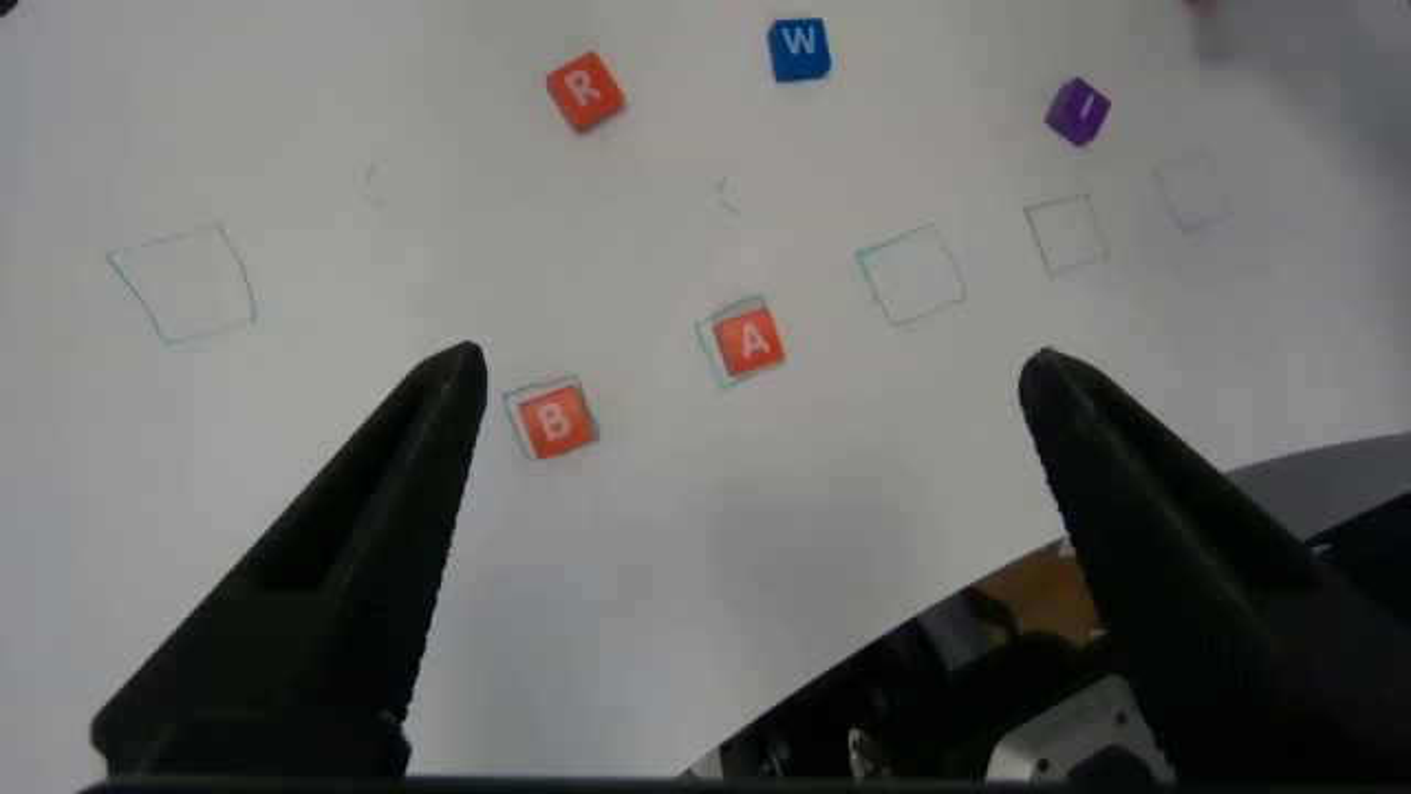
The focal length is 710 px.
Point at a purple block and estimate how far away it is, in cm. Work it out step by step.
Position in the image: (1081, 109)
Endpoints: (1062, 136), (1094, 88)
Apparent size = sqrt((1094 - 1062)^2 + (136 - 88)^2) = 58 px
True size ≈ 3.4 cm
Distance from the camera = focal length * true size / apparent size = 710 * 3.4 / 58 = 41.6 cm
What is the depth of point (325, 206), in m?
0.35
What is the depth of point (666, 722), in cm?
37.6
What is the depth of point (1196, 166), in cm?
48.6
